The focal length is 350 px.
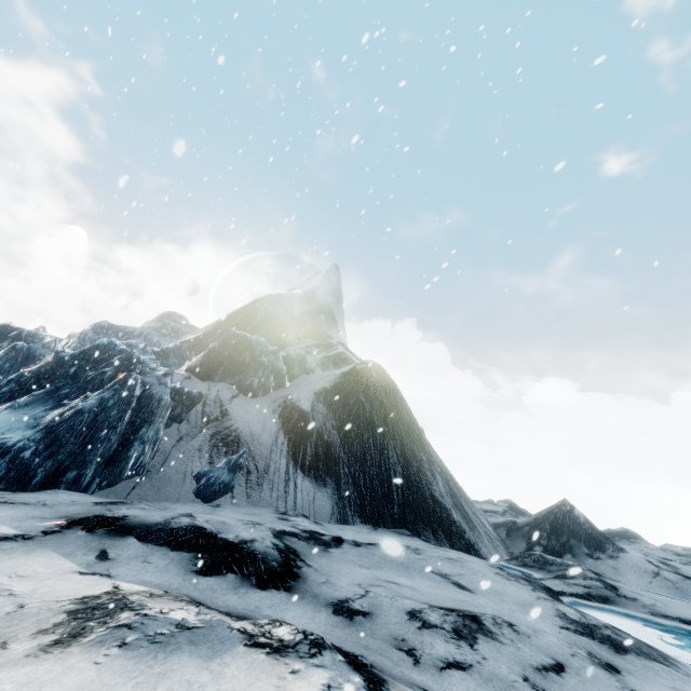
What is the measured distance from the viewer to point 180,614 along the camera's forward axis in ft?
12.0

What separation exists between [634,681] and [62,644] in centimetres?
801

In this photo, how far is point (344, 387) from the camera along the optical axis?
2259cm

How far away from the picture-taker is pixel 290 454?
55.0ft

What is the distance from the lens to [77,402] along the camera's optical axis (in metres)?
12.8

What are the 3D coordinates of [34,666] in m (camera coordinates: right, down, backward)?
(-2.38, 2.45, -2.64)

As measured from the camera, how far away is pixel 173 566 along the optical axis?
5.74 m

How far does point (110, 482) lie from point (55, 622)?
984 cm

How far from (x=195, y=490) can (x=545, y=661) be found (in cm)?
1140

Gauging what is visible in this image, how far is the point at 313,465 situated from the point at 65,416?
999 centimetres

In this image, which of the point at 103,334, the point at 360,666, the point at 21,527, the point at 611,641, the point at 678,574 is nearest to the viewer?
the point at 360,666

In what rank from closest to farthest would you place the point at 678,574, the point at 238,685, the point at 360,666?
the point at 238,685, the point at 360,666, the point at 678,574

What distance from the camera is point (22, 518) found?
6641 millimetres

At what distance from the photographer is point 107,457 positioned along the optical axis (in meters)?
12.1

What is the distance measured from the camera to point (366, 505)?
53.4 feet

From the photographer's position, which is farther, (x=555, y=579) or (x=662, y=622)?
(x=555, y=579)

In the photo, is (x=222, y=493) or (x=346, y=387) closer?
(x=222, y=493)

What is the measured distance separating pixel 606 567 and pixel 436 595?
20243 millimetres

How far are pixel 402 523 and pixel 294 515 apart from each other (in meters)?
6.54

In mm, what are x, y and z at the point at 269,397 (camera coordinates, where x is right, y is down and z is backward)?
(-4589, 3157, -20828)

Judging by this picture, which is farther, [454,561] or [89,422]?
[89,422]

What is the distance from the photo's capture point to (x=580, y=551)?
22000 millimetres

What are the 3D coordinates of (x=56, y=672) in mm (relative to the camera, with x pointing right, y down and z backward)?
(-2165, 2448, -2590)
